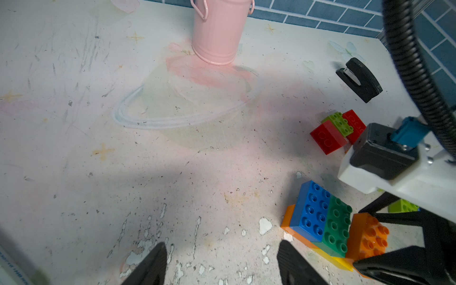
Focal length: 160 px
To line the pink cup up vertically with the green brick @ (333, 244) in the picture, must the pink cup slide to the right?
yes
With x increasing rightward, is the step dx from the image centre to the green brick @ (333, 244) positive?
yes
Poking the blue brick @ (307, 221) so it drifts away from the pink cup: right or left side, as the camera sees it?
left
If the image were rotated by two quarter turns, would the blue brick @ (307, 221) sit on the right or left?
left
Would you be wrong to say the orange brick @ (366, 242) is in neither the centre nor the right of the picture?
yes
Working up from the photo's lower edge, would the orange brick @ (366, 242) be met later than the pink cup?
no
